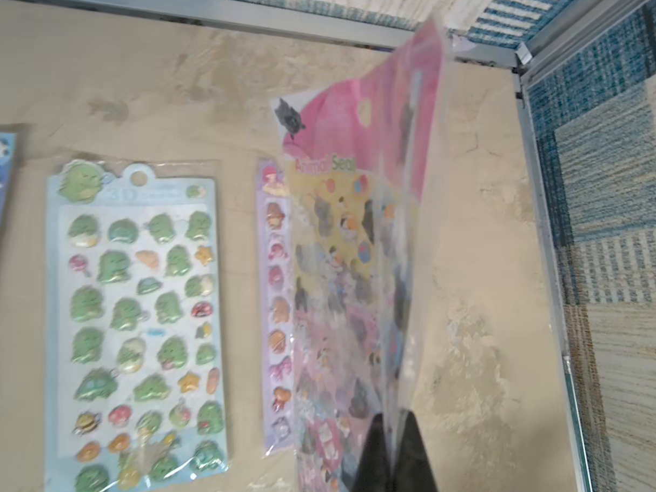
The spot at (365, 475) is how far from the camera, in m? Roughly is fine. 0.07 metres
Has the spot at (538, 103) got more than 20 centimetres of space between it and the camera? Yes
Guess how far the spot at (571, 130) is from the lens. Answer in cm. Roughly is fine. 37 centimetres
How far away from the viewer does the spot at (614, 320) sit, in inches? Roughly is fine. 13 inches
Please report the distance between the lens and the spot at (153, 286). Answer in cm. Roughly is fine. 28 centimetres
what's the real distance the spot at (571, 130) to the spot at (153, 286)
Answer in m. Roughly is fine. 0.43 metres
